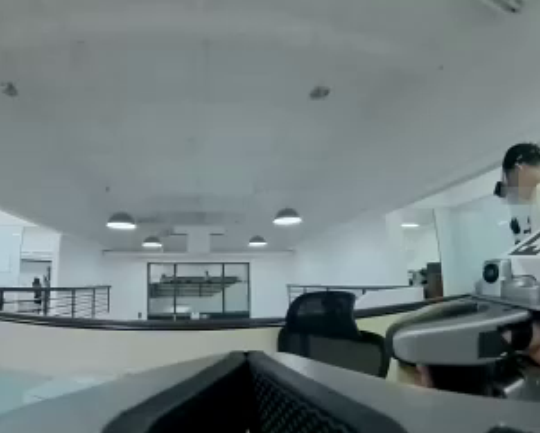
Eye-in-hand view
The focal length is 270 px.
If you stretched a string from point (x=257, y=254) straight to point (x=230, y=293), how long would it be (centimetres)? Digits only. 141.2
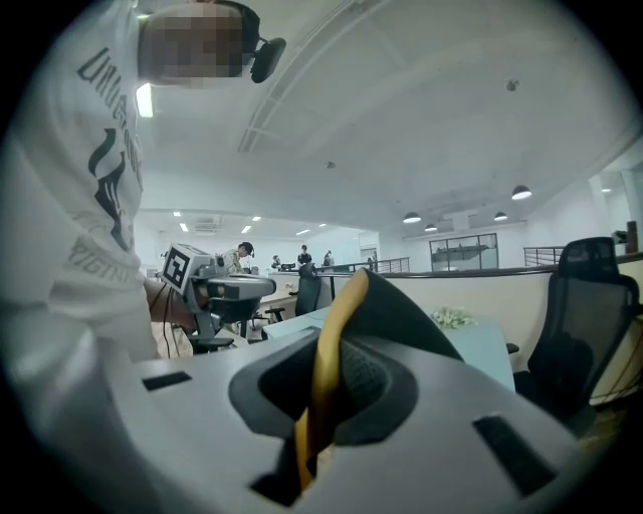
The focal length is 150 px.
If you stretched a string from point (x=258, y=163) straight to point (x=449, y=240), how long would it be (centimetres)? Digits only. 793.6
